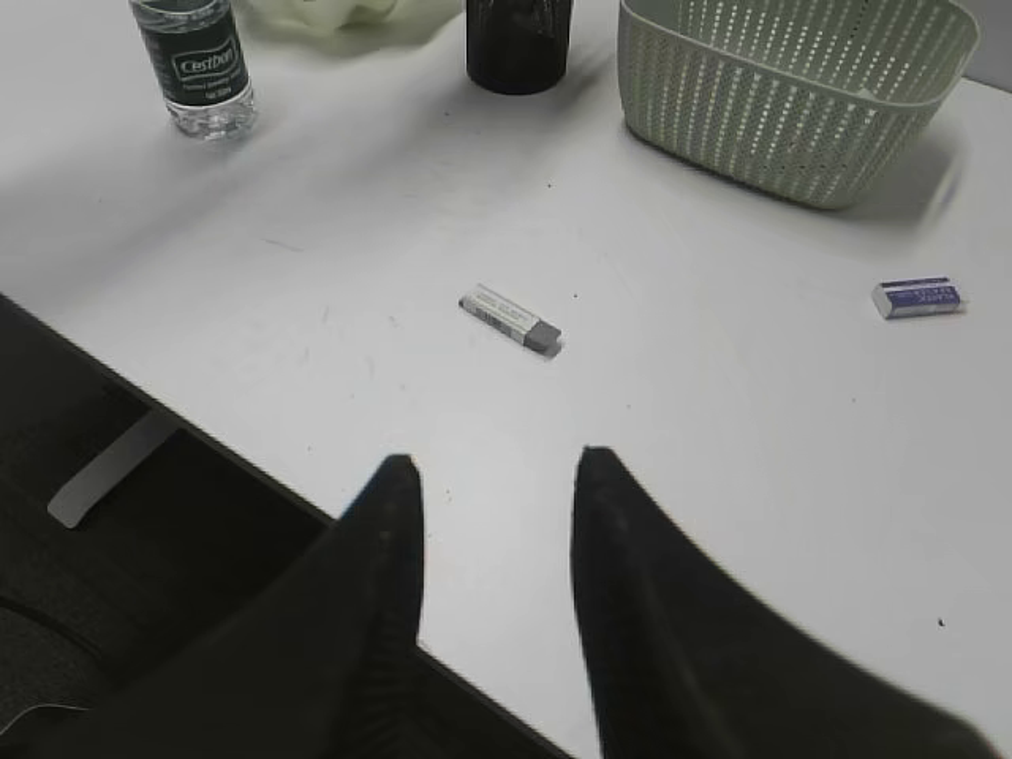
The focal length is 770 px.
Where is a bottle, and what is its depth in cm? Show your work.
Location: (192, 62)
Edge pixels: (155, 75), (242, 49)
Size in the image = sqrt((242 - 155)^2 + (75 - 49)^2) = 91 px
Actual size: about 5.7 cm
Distance from the camera = focal length * actual size / size in the image = 770 * 5.7 / 91 = 48.2 cm
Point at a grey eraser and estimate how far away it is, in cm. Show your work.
Location: (509, 318)
Edge pixels: (467, 294), (560, 349)
Size in the image = sqrt((560 - 467)^2 + (349 - 294)^2) = 108 px
Actual size: about 6.2 cm
Distance from the camera = focal length * actual size / size in the image = 770 * 6.2 / 108 = 44.2 cm
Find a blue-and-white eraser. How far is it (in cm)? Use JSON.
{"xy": [916, 298], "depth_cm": 44.5}
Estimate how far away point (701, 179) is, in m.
0.520
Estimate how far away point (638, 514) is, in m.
0.096
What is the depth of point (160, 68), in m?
0.498
